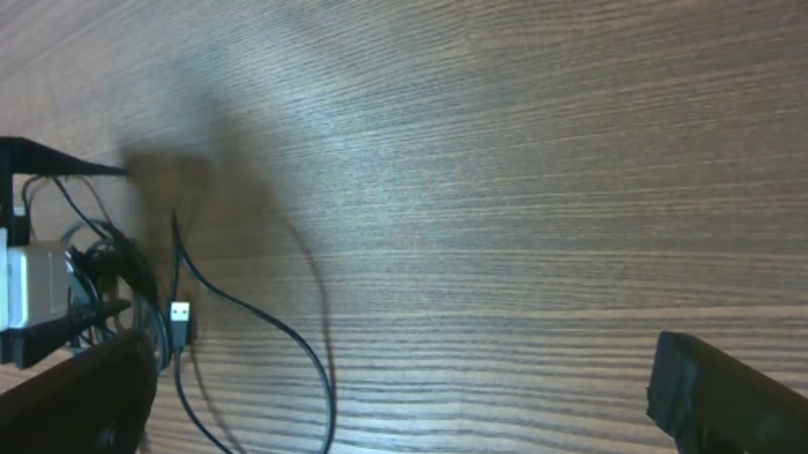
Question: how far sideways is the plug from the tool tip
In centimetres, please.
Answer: Left by 16.0 cm.

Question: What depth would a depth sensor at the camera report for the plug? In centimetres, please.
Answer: 36.1 cm.

